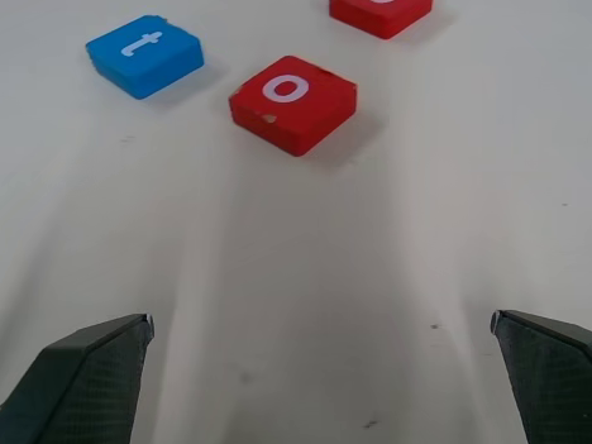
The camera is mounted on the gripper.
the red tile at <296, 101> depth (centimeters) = 16.2
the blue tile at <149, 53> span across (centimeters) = 3.5
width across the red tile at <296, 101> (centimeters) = 3.4
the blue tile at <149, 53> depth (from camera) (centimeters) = 18.1
